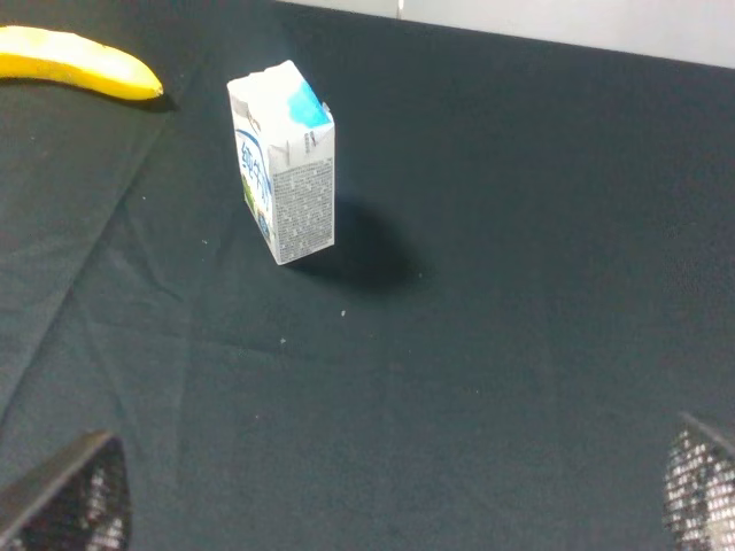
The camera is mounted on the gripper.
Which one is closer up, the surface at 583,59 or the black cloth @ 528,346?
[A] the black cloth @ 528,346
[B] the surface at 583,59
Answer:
[A] the black cloth @ 528,346
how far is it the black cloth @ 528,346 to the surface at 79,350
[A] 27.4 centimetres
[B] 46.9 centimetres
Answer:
[A] 27.4 centimetres
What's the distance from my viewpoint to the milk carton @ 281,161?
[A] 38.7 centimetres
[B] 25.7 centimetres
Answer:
[A] 38.7 centimetres
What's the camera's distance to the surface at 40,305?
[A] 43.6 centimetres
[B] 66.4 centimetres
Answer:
[A] 43.6 centimetres
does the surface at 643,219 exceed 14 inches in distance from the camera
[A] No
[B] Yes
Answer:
[B] Yes
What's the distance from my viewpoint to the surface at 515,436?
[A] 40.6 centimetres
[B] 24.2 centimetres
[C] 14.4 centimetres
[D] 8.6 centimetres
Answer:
[A] 40.6 centimetres
